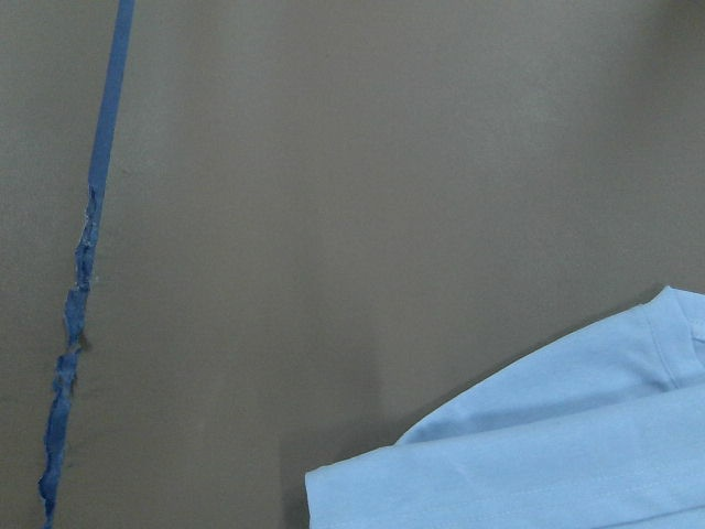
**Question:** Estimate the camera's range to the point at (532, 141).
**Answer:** About 283 millimetres

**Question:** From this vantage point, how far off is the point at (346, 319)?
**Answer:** About 251 millimetres

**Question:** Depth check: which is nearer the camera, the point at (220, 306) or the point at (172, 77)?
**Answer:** The point at (220, 306)

